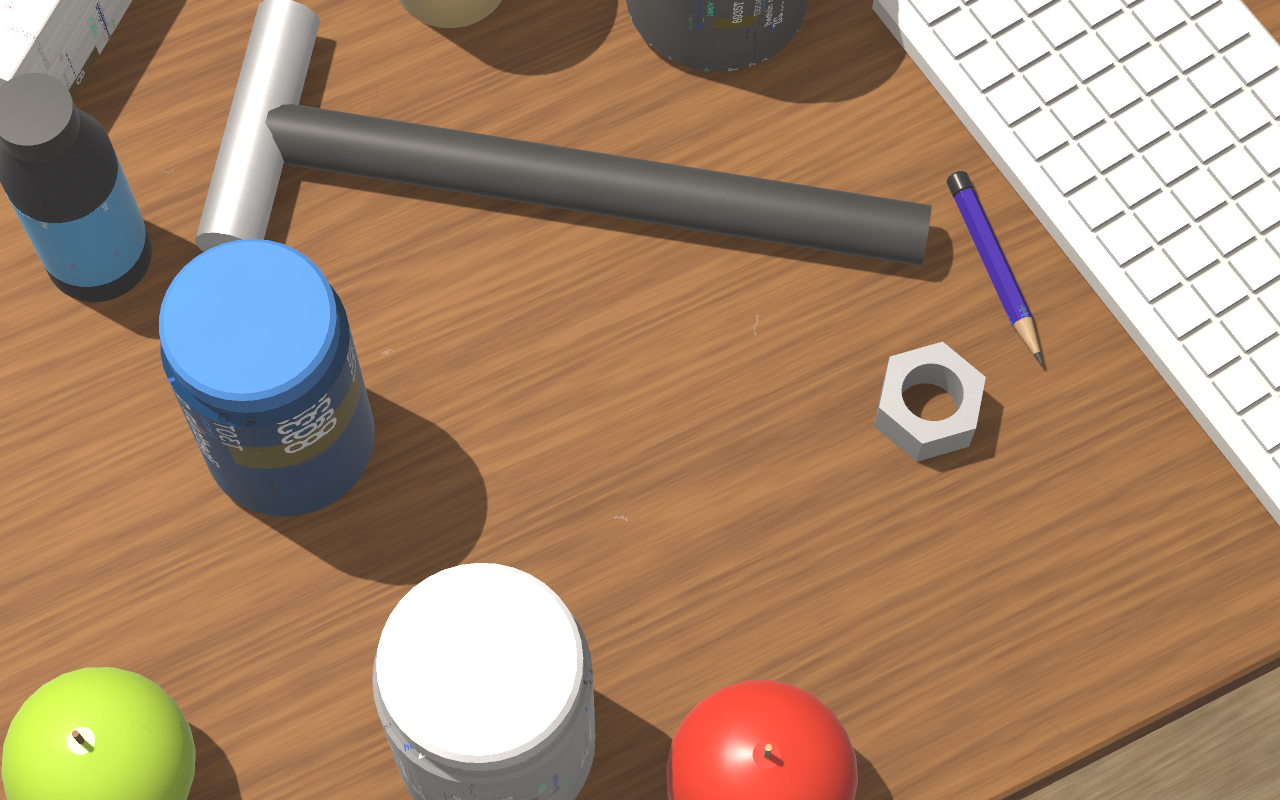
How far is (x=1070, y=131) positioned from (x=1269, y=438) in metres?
0.15

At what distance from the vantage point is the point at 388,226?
990mm

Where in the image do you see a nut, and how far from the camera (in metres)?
(938, 373), 0.955 metres

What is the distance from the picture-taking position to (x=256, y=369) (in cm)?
83.4

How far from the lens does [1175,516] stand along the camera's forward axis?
94.5cm

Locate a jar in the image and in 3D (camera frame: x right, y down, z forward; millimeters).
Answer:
(486, 688), at (-51, 96, 798)

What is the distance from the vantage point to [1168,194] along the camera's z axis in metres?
0.98

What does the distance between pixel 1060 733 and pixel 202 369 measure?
0.35 metres

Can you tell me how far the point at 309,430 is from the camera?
867 mm

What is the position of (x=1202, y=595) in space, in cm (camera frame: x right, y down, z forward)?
(21.8, 7.6, 93.3)

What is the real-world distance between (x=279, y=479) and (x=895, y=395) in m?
0.24

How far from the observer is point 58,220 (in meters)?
0.91

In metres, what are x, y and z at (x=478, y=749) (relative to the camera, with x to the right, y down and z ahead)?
(-0.053, 0.115, 0.790)

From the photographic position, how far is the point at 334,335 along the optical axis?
84.3 centimetres

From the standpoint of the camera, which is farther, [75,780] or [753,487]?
[753,487]

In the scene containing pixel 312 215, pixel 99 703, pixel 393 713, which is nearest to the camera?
pixel 393 713

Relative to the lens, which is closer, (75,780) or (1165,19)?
(75,780)

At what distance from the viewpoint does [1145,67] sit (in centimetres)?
100.2

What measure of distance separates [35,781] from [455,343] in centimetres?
24.4
